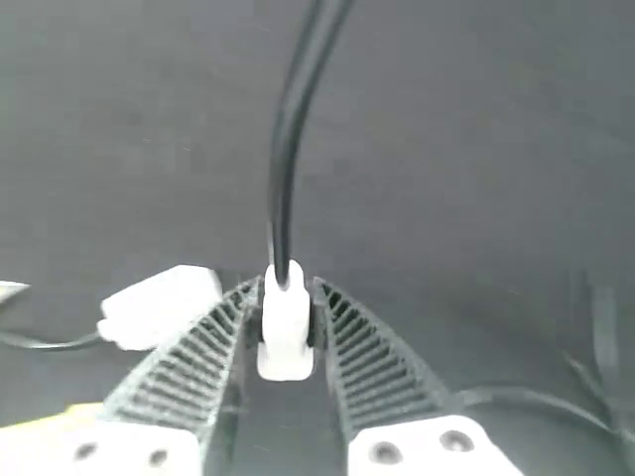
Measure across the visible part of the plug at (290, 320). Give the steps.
Actual span ≈ 1.3 cm
Edge pixels: (262, 320), (310, 320)
Apparent span = 310 − 262 = 48 px
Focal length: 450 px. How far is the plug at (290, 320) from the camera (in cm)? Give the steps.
Distance from the camera = focal length × actual span ÷ apparent span = 450 × 1.3 ÷ 48 = 12.2 cm
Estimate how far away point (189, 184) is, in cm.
26.1
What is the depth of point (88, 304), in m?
0.248
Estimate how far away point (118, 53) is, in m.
0.281
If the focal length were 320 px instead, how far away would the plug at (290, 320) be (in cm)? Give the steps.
Distance from the camera = focal length × actual span ÷ apparent span = 320 × 1.3 ÷ 48 = 8.7 cm
